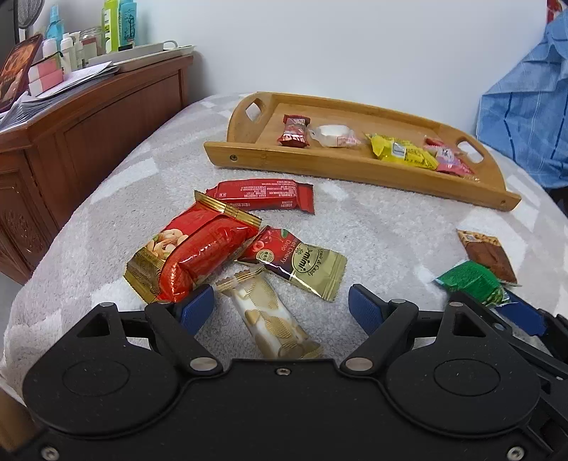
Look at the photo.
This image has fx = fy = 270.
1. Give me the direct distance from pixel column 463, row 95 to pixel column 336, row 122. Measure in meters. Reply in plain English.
They're about 0.515 m apart.
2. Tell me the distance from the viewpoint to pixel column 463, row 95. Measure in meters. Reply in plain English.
Maybe 0.563 m.
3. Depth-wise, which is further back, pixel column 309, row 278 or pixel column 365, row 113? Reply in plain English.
Pixel column 365, row 113 is the more distant one.
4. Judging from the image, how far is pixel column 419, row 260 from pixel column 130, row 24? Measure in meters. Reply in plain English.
My estimate is 0.783 m.
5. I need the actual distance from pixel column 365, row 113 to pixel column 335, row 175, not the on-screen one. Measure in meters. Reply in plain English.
roughly 0.257 m
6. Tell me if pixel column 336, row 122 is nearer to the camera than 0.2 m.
No
